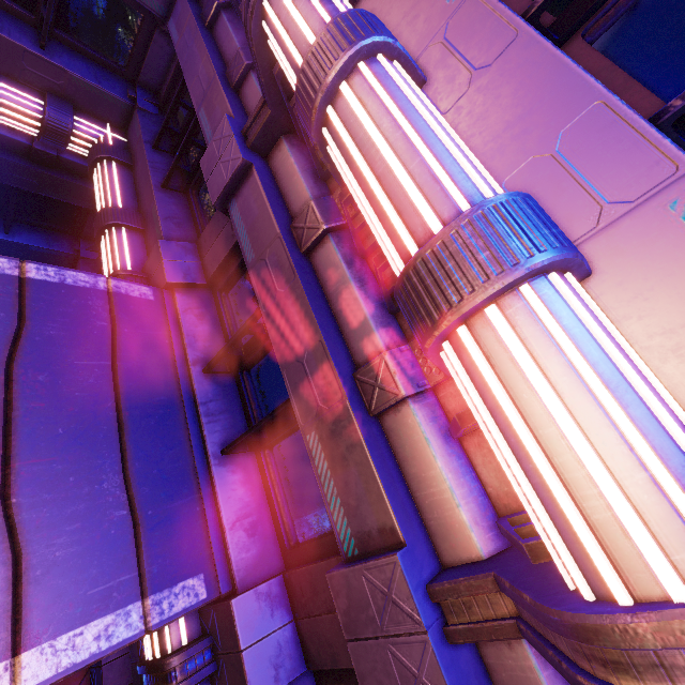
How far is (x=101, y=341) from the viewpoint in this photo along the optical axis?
408cm

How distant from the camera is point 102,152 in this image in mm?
6680

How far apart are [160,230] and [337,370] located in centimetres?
468

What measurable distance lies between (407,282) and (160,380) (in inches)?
149

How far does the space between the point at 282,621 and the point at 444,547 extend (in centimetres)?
224

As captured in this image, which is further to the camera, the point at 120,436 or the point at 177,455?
the point at 177,455

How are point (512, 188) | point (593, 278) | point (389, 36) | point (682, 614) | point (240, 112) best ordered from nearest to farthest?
point (682, 614)
point (593, 278)
point (512, 188)
point (389, 36)
point (240, 112)

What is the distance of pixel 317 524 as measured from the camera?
3879 mm

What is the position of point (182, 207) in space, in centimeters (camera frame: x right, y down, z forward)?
(-291, -246, 623)

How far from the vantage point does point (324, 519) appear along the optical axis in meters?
3.81

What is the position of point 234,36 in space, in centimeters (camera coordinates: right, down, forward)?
(-161, -456, 511)

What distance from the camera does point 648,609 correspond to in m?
1.12

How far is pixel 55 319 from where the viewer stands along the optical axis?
3.87 meters

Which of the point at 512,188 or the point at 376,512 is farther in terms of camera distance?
the point at 376,512

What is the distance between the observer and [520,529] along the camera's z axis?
193cm

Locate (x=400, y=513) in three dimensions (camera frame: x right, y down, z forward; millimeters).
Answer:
(422, 1235, 2479)

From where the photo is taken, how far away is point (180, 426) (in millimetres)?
4230

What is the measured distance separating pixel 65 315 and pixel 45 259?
301 inches

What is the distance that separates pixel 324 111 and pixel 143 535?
4069mm

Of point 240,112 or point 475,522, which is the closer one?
point 475,522

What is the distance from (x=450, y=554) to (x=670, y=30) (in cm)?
373

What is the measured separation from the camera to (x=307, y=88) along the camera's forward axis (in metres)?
2.42

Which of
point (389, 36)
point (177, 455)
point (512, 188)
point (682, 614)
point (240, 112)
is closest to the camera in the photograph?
point (682, 614)
